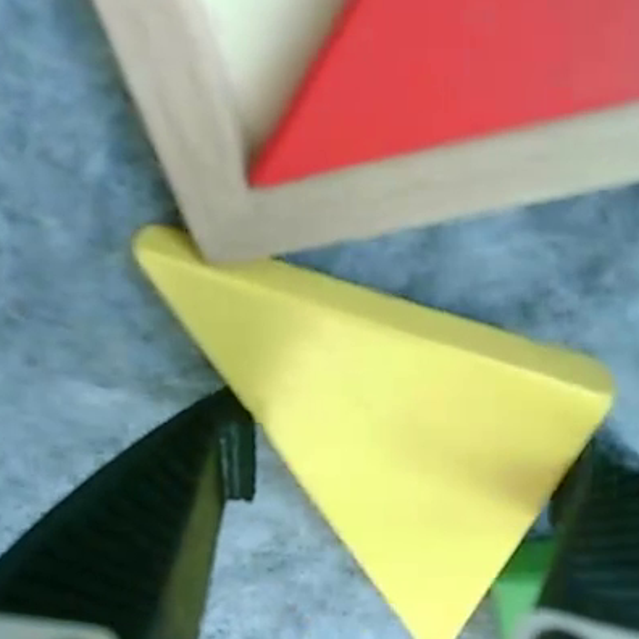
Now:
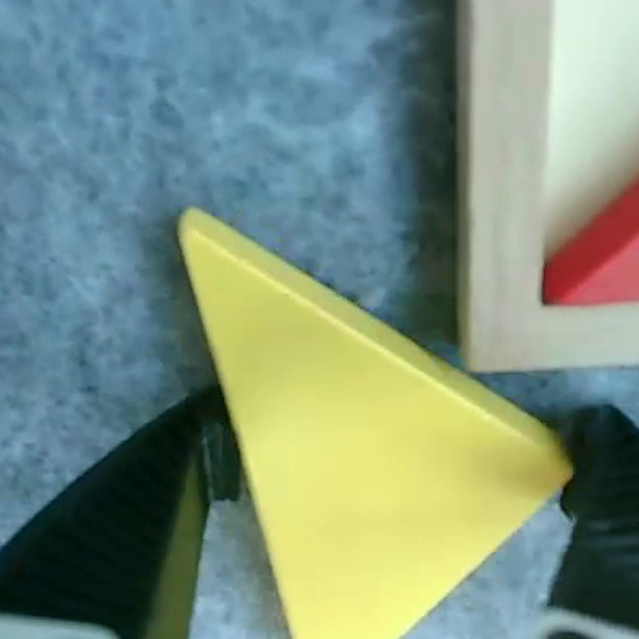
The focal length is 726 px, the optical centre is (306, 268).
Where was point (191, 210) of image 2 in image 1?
moved
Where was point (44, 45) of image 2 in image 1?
out of view
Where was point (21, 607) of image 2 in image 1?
on the gripper
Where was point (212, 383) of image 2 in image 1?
on the gripper
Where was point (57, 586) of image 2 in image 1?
on the gripper
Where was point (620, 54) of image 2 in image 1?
out of view
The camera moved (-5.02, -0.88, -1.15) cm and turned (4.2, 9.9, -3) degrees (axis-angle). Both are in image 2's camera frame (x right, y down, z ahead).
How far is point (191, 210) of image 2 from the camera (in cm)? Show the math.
In image 1: it moved, so can't triangulate
Depth by eye ≈ 9.7 cm
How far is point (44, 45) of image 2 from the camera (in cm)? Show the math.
In image 1: out of view, so can't triangulate
Depth by eye ≈ 9.0 cm
